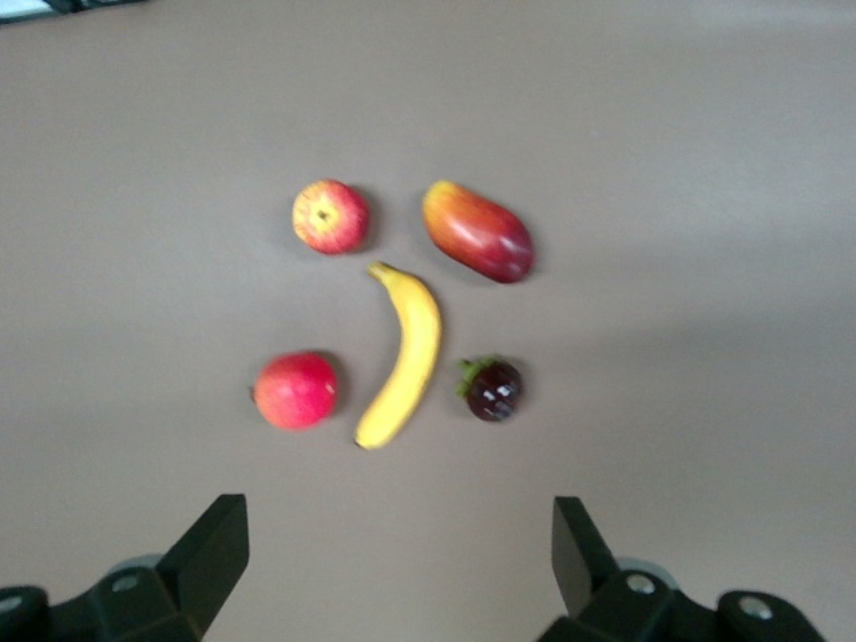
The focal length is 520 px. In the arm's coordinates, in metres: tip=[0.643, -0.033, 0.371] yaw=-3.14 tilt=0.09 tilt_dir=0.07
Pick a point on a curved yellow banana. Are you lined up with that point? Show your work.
Curved yellow banana: pixel (417, 310)
Spot straight below the gripper: (457, 351)
Error right in the image ≈ -0.037 m
Error up in the image ≈ 0.045 m
Image right, in the arm's axes = (cos(yaw), sin(yaw)) = (cos(-3.14), sin(-3.14)) = (-1.000, -0.002)
Image up, in the arm's axes = (-sin(yaw), cos(yaw)) = (0.002, -1.000)
Move = error right × image right + error up × image up = -0.037 × (-1.000, -0.002) + 0.045 × (0.002, -1.000) = (0.037, -0.045) m
Goal = tip + move = (0.643, -0.033) + (0.037, -0.045) = (0.680, -0.078) m
Length of the move = √(0.037² + (-0.045)²) = 0.058 m
Lined up (within 0.02 m)? 0.058 ≥ 0.02, so no
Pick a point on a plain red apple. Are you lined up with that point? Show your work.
Plain red apple: pixel (331, 213)
Spot straight below the gripper: (457, 351)
Error right in the image ≈ -0.110 m
Error up in the image ≈ 0.136 m
Image right, in the arm's axes = (cos(yaw), sin(yaw)) = (cos(-3.14), sin(-3.14)) = (-1.000, -0.002)
Image up, in the arm's axes = (-sin(yaw), cos(yaw)) = (0.002, -1.000)
Move = error right × image right + error up × image up = -0.110 × (-1.000, -0.002) + 0.136 × (0.002, -1.000) = (0.110, -0.136) m
Goal = tip + move = (0.643, -0.033) + (0.110, -0.136) = (0.753, -0.169) m
Length of the move = √(0.110² + (-0.136)²) = 0.175 m
Lined up (within 0.02 m)? 0.175 ≥ 0.02, so no
